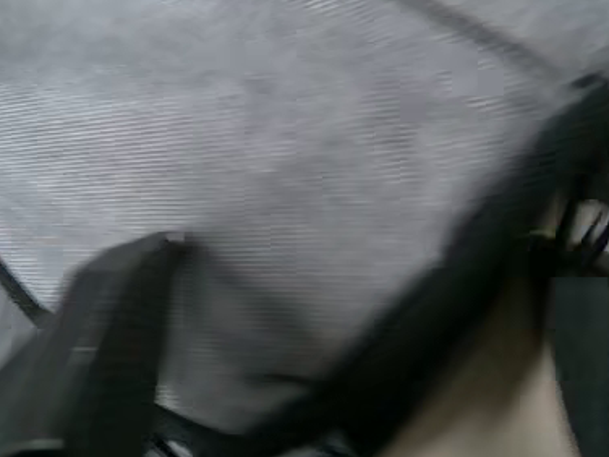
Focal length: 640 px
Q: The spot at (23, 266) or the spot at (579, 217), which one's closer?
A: That's the spot at (579, 217).
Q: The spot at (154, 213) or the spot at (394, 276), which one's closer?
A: That's the spot at (394, 276).
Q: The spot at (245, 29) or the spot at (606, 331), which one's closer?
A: That's the spot at (606, 331).
